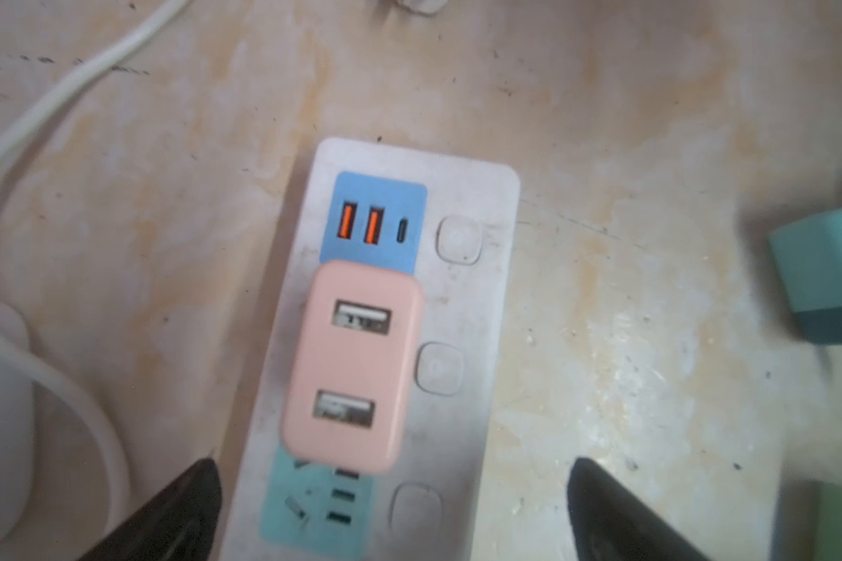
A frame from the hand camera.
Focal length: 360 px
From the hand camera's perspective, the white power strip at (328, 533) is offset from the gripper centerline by 1.2 inches down.
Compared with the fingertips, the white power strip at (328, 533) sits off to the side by 0.8 inches to the left.
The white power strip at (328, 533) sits 4.4 inches from the camera.
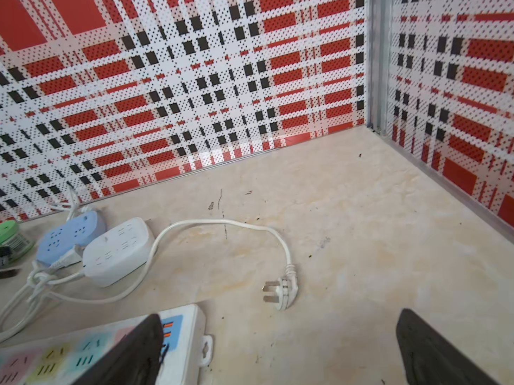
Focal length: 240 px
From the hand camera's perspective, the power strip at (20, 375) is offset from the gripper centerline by 7.2 inches down.
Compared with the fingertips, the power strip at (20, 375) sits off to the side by 10.4 inches to the left.
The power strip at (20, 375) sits 9.7 inches from the camera.
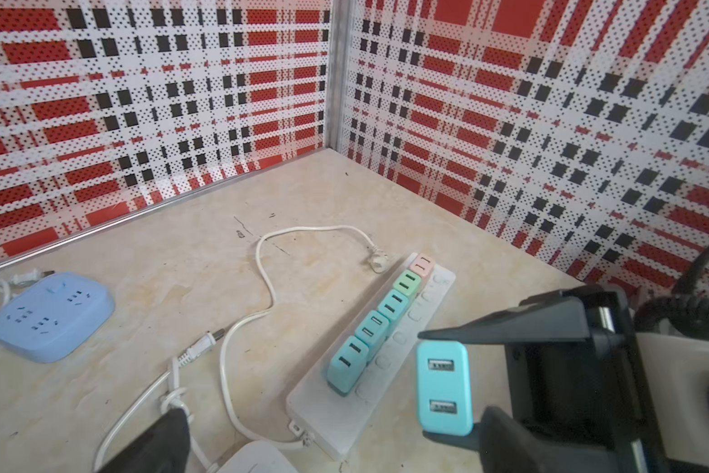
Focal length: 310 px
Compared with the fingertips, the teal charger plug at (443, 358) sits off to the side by 2.2 inches to the right.
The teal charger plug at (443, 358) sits 6.1 inches from the camera.
